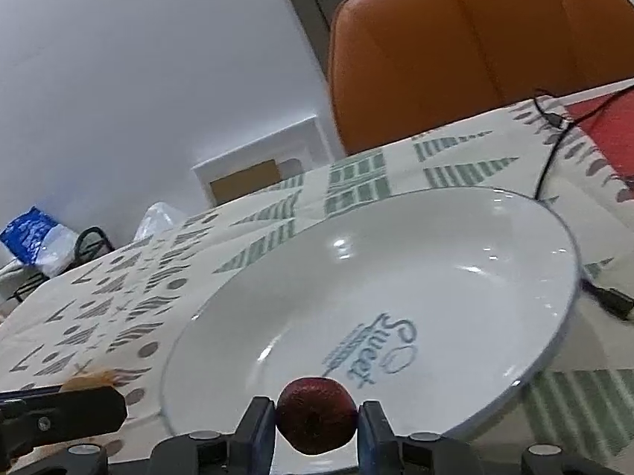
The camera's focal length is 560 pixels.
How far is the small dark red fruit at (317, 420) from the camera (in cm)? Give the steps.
True size: about 1.9 cm
Endpoints: (317, 377), (317, 454)
Size in the image = 454 - 377 = 77 px
Depth = focal length * true size / size in the image = 560 * 1.9 / 77 = 13.8 cm
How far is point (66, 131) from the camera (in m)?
1.803
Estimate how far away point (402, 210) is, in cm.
32.0
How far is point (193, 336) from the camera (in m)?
0.295
